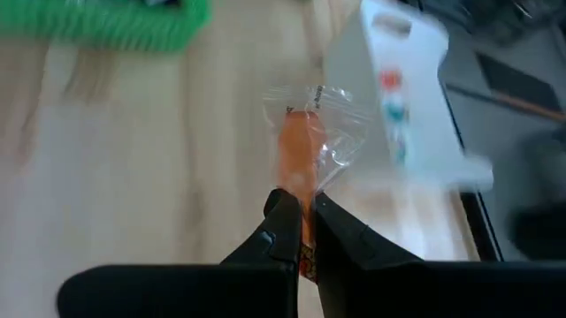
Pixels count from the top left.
estimated depth of the orange candy at pixel (296, 159):
4 inches
greater camera distance (pixel (201, 70), pixel (464, 224)):
pixel (464, 224)
depth at pixel (139, 71):
9 inches
distance from camera to pixel (47, 66):
8 inches
closer to viewer pixel (383, 111) vs pixel (112, 210):
pixel (112, 210)
sensor-to-pixel (80, 184) distance:
7 inches
